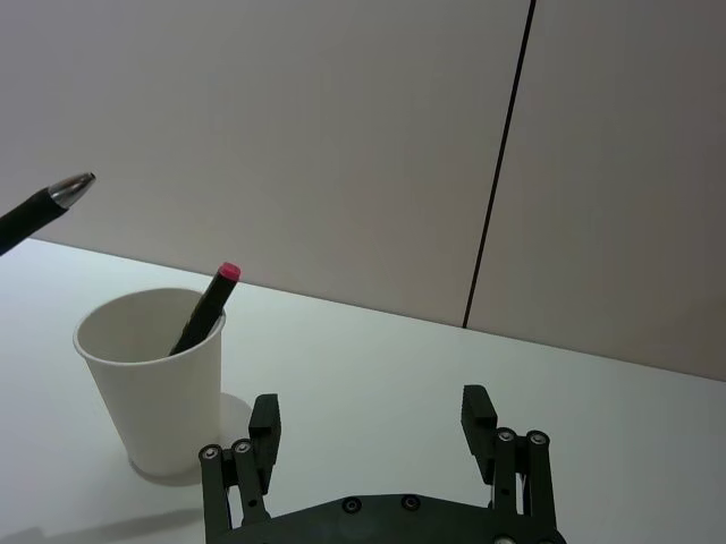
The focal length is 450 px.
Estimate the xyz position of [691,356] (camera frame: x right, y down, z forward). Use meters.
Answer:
(0.329, 0.084, 0.441)

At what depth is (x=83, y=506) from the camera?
294 mm

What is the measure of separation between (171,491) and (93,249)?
1.317 feet

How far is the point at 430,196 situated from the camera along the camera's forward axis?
444 mm

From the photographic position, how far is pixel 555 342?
1.574ft

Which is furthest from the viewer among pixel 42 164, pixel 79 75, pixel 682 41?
pixel 42 164

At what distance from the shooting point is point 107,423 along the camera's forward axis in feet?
1.160

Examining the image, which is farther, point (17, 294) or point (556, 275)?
point (17, 294)

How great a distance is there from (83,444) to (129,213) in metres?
0.303

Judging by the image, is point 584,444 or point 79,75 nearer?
point 584,444

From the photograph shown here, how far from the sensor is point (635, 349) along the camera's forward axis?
456 millimetres

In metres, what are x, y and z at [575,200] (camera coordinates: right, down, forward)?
(0.196, -0.066, 0.405)

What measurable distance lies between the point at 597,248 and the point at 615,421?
0.157 metres

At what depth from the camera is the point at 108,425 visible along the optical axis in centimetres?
35.2

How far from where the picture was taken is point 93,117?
19.61 inches

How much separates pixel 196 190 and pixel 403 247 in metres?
0.244

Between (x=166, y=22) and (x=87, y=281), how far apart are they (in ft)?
0.993

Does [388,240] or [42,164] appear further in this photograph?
[42,164]

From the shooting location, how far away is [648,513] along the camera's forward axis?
320 millimetres

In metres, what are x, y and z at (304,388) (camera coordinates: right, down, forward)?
(-0.051, 0.105, 0.403)

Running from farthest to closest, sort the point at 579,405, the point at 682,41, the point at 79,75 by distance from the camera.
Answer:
the point at 79,75 > the point at 579,405 > the point at 682,41

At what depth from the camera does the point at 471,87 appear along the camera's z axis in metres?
0.388

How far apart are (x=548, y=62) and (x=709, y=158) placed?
0.151m
